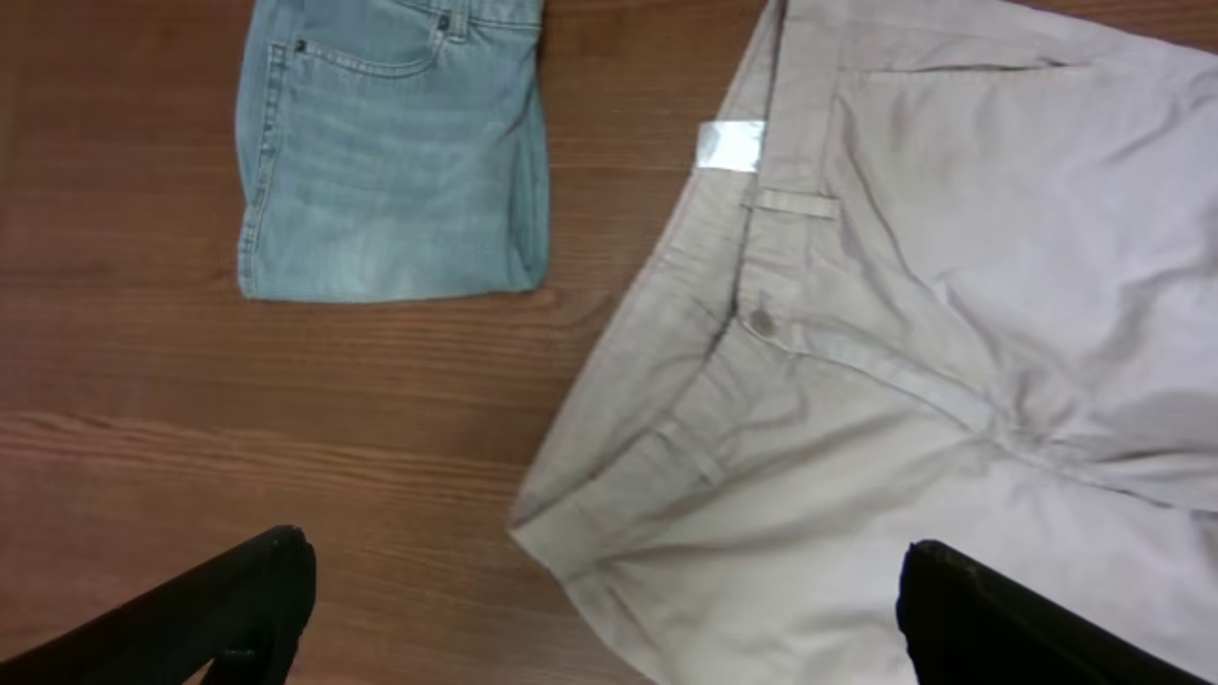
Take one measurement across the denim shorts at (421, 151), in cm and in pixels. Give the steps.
Real size ≈ 22.0 cm
Opposite edges: (238, 151), (545, 151)
Size in pixels = 545 - 238 = 307 px
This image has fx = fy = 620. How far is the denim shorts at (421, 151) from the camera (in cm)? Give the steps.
Distance = focal length × real size / size in pixels = 620 × 22.0 / 307 = 44.4 cm
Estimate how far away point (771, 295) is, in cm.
41.4
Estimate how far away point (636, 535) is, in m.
0.413
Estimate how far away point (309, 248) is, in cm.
43.4
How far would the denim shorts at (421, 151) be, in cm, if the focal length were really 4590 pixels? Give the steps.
Distance = focal length × real size / size in pixels = 4590 × 22.0 / 307 = 328.9 cm
